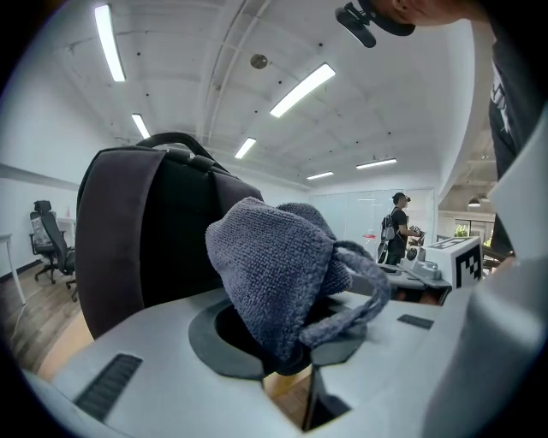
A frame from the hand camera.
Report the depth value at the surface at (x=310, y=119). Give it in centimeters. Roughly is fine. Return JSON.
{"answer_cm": 287}
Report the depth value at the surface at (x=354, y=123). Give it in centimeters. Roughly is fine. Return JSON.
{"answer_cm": 268}
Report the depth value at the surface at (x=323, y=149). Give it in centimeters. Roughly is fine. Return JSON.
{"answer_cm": 423}
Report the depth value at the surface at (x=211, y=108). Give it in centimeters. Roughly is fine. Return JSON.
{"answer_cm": 232}
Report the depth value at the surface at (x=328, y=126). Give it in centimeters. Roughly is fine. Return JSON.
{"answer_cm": 301}
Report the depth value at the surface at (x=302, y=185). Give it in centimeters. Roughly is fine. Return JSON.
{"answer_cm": 598}
